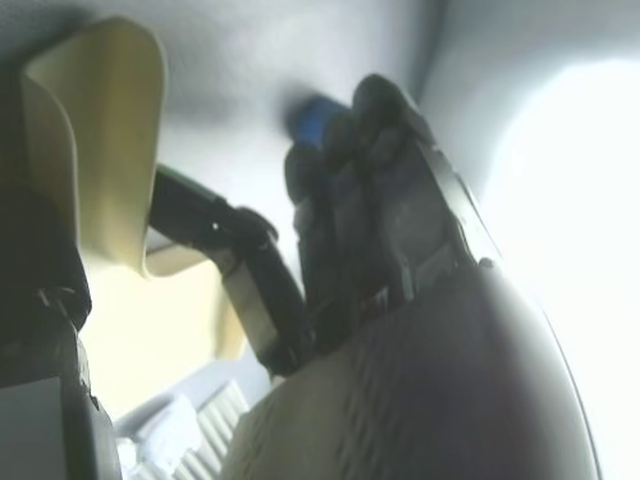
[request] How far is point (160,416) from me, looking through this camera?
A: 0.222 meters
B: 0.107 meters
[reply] A
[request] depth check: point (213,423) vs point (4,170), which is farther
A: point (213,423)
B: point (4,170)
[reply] A
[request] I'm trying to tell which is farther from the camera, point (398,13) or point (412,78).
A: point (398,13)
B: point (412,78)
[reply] B
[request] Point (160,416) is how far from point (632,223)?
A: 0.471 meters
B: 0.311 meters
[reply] B
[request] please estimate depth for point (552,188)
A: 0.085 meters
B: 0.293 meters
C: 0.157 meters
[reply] B
